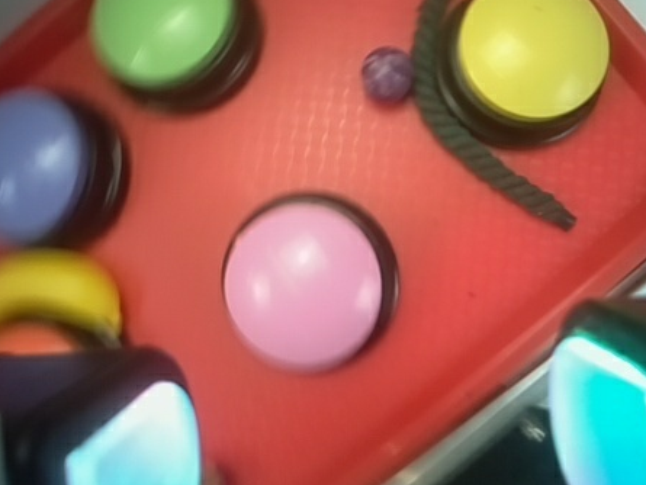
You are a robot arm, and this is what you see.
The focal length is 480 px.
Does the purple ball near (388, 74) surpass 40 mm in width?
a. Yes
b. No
b. No
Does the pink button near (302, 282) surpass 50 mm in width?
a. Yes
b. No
a. Yes
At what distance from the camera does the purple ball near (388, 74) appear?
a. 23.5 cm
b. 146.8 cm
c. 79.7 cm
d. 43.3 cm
a. 23.5 cm
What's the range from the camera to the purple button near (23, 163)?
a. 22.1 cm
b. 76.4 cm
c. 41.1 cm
a. 22.1 cm
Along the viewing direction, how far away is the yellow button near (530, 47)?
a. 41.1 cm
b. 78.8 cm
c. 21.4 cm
c. 21.4 cm
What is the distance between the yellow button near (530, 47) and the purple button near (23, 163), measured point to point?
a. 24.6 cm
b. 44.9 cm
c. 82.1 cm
a. 24.6 cm
